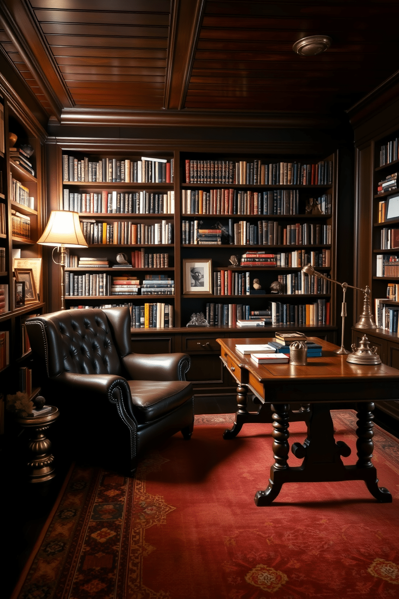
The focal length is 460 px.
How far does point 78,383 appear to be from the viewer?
9.16 feet

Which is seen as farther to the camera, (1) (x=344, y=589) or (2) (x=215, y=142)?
(2) (x=215, y=142)

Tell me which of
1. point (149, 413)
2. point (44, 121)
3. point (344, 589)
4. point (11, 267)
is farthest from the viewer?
point (44, 121)

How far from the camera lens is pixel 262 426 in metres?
3.60

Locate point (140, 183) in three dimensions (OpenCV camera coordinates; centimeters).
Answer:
(-56, -111, 440)

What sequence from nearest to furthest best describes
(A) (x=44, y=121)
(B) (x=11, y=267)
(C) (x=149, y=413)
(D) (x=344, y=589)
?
(D) (x=344, y=589) → (C) (x=149, y=413) → (B) (x=11, y=267) → (A) (x=44, y=121)

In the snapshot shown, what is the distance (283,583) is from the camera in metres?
1.76

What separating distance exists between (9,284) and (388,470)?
2762 millimetres

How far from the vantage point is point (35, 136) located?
3.98 metres

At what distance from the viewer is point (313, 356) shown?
2.73 meters

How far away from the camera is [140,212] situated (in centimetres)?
445

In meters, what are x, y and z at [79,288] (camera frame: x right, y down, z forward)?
(-1.15, -0.11, 4.41)

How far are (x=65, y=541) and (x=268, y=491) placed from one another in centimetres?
102

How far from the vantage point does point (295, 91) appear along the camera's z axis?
3809mm

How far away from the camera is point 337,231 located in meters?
4.56

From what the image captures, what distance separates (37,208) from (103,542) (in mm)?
3038

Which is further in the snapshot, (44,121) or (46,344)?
(44,121)

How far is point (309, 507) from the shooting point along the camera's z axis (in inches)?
93.3

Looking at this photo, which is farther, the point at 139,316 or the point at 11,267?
the point at 139,316

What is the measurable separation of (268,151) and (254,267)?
3.73ft

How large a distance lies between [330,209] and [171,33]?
2409 mm

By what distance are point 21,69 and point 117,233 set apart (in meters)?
1.61

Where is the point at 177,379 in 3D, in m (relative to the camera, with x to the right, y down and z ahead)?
(-0.16, 0.59, 3.40)
